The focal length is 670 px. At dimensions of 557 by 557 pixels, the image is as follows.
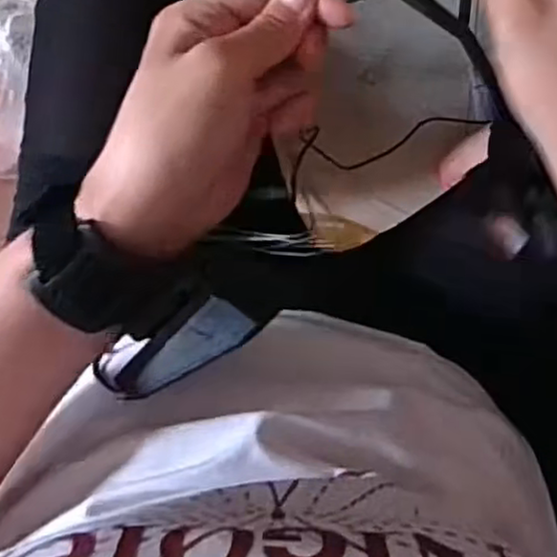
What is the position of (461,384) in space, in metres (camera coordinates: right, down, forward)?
(0.100, 0.054, 0.368)

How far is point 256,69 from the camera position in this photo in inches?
10.05

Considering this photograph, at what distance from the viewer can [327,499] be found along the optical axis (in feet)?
0.877

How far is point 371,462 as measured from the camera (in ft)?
0.990

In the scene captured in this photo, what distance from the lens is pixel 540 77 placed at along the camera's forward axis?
0.773ft

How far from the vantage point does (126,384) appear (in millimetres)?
307

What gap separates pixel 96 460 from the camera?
327mm

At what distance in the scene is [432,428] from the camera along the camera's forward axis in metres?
0.326

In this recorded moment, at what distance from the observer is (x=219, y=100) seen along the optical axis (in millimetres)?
246

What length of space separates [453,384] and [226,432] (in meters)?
0.127

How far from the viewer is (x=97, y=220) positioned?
0.849ft

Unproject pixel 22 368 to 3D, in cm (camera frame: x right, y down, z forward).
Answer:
(-9.4, 3.0, 28.8)

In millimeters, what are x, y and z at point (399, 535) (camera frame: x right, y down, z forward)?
(38, 72, 214)

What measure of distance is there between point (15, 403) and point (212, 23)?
16.9 centimetres
